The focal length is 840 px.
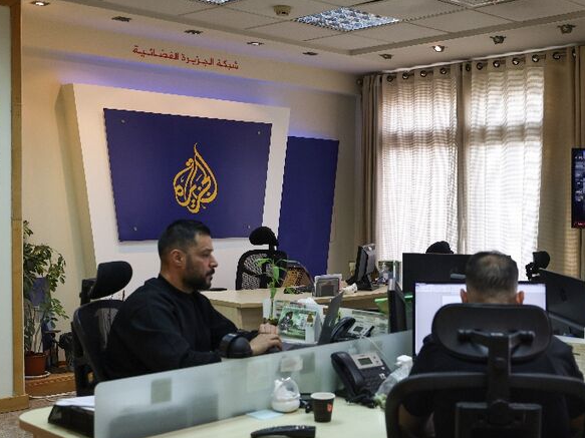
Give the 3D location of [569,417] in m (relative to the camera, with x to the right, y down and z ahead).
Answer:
(0.79, 0.57, 2.33)

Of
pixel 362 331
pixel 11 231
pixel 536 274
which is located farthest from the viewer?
pixel 11 231

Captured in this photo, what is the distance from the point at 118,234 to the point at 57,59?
1579 millimetres

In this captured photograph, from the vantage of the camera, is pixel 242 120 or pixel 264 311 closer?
pixel 264 311

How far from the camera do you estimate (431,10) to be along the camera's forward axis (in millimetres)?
6401

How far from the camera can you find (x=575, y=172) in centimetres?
707

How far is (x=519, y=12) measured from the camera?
642 cm

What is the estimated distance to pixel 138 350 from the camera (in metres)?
3.30

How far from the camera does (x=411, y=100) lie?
8975 millimetres

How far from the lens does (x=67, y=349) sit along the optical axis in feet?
20.3

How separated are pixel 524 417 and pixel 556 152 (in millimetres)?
5896

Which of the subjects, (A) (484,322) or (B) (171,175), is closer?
(A) (484,322)

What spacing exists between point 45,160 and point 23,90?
607 millimetres

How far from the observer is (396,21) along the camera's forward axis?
683cm

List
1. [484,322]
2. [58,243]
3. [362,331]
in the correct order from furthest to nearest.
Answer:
1. [58,243]
2. [362,331]
3. [484,322]

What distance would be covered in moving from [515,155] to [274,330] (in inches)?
199

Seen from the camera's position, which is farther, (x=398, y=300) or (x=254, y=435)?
(x=398, y=300)

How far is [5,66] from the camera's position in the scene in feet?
20.1

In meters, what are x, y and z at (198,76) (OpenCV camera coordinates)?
(-0.92, -1.40, 8.33)

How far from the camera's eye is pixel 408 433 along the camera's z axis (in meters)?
2.27

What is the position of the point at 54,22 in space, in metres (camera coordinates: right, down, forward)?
(-1.96, -1.63, 7.10)

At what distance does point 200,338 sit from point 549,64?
516cm

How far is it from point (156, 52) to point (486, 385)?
629cm
